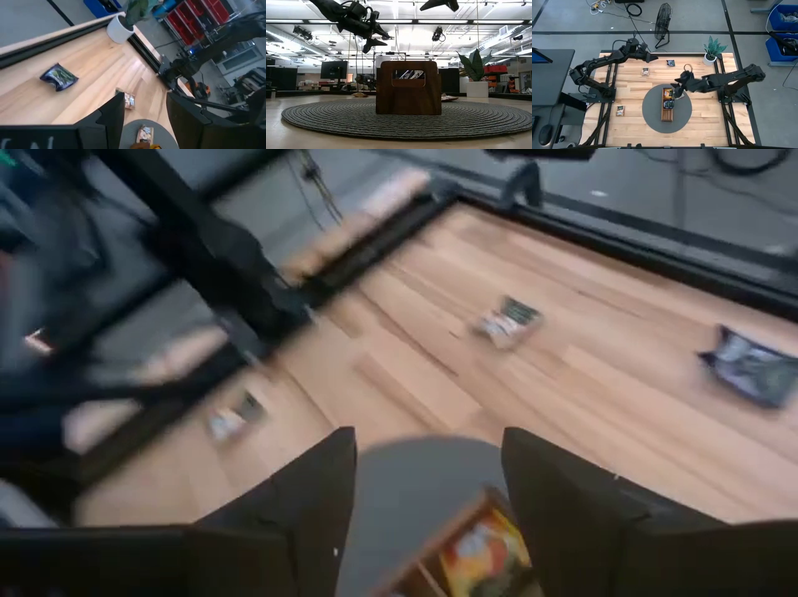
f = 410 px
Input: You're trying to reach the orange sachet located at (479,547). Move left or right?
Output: Right.
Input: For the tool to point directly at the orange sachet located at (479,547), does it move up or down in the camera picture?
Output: Down.
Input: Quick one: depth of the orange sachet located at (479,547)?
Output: 0.301 metres.
